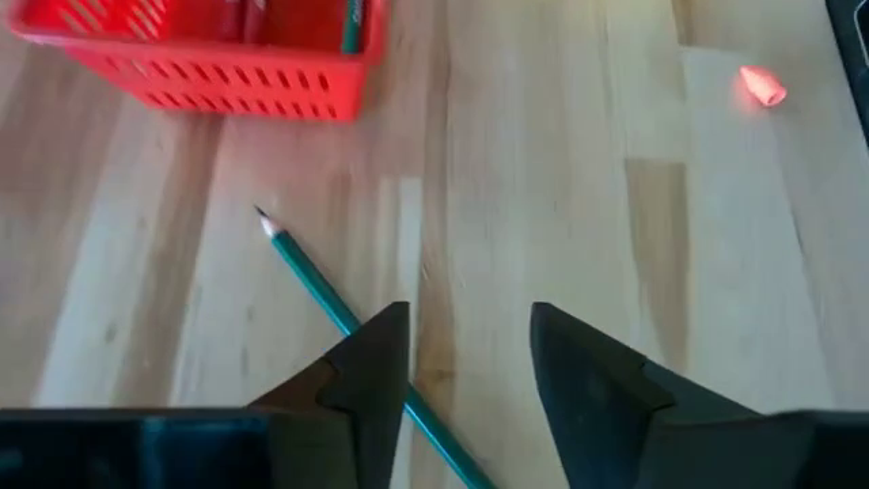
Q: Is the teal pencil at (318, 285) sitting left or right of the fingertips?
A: Left
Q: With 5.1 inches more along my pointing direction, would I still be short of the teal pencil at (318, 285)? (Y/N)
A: N
